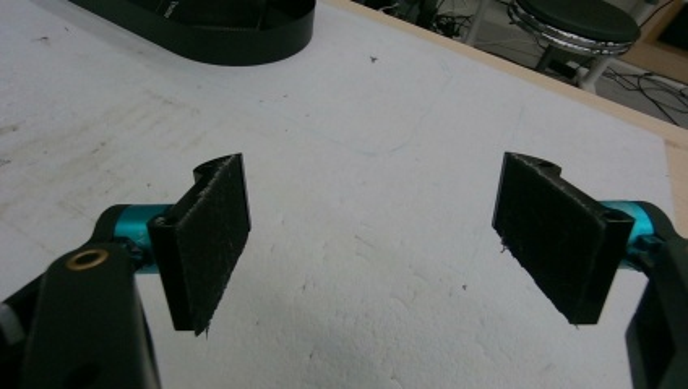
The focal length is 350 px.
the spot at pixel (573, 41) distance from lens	0.86 m.
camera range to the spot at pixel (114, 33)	0.30 m.
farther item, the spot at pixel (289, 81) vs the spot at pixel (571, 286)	The spot at pixel (289, 81).
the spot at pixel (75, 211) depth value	0.19 m.
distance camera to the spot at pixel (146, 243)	0.08 m.
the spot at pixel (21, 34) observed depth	0.28 m.
